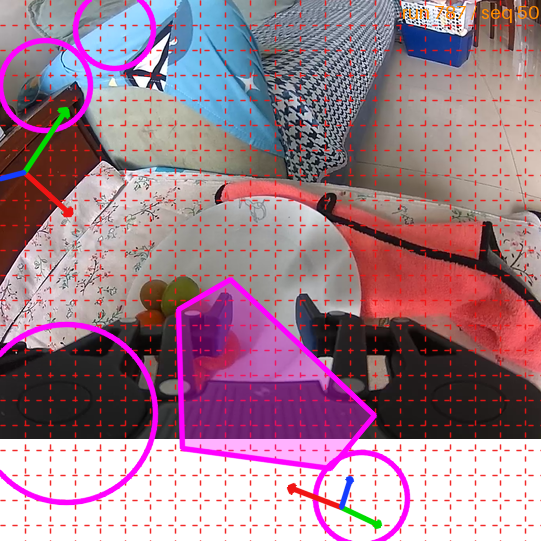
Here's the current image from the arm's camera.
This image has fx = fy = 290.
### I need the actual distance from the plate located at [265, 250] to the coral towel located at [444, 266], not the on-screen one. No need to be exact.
14 cm.

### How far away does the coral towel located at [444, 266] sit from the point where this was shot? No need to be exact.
16 cm.

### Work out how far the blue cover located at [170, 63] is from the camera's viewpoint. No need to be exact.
28 cm.

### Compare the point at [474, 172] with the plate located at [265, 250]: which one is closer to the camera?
The plate located at [265, 250].

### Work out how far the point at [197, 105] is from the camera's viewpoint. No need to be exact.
31 cm.

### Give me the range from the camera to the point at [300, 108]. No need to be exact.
39 cm.

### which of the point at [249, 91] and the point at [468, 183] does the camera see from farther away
The point at [468, 183].

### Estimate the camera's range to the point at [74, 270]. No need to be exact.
32 cm.

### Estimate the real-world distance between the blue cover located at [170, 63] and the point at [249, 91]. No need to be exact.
9 cm.

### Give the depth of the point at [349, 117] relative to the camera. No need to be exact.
65 cm.

